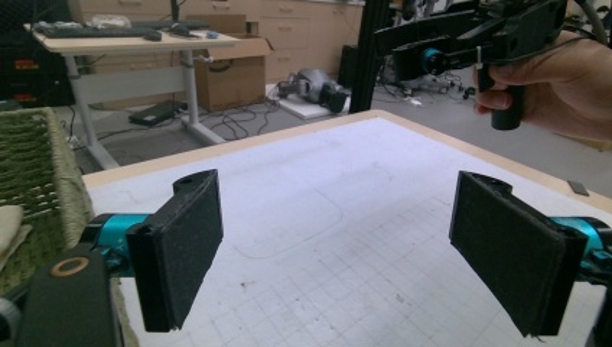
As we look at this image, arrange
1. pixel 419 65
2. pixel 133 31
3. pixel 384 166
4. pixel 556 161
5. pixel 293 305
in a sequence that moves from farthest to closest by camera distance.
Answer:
1. pixel 556 161
2. pixel 133 31
3. pixel 384 166
4. pixel 293 305
5. pixel 419 65

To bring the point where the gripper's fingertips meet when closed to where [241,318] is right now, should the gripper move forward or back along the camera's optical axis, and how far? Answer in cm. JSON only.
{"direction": "forward", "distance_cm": 14.7}

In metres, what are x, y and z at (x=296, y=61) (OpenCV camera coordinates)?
(-0.096, -1.104, 3.085)

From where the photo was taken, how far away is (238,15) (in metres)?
2.479

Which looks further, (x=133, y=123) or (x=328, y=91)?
(x=328, y=91)

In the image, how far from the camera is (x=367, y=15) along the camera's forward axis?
1488 mm

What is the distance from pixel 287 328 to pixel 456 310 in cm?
15.5

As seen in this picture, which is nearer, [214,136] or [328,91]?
[214,136]

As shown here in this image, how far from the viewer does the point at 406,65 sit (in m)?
0.223

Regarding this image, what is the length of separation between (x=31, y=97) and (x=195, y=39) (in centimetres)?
159.9

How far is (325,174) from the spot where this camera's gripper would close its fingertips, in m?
0.364

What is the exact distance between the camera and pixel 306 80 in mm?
2646

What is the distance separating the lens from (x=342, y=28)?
3275 mm

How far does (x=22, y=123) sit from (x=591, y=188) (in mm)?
2627

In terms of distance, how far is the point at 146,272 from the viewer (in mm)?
66

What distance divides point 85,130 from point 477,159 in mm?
1821

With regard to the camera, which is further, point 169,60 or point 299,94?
point 299,94

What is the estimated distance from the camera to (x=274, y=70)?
2968mm

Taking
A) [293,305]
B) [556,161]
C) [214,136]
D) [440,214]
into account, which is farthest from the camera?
[556,161]

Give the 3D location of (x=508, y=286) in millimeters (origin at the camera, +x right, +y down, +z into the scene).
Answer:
(50, 28, 76)

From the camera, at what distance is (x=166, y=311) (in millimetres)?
68

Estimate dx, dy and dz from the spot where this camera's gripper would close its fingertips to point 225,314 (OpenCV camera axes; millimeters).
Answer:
(-77, 111, 149)

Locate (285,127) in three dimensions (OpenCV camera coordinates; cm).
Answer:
(-15.5, -33.2, 228.6)

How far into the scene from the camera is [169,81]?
6.074 feet

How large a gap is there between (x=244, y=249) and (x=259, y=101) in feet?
8.179

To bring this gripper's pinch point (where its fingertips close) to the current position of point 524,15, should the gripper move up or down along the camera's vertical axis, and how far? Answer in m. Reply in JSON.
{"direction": "up", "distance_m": 0.110}

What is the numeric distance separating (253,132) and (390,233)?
6.231 ft
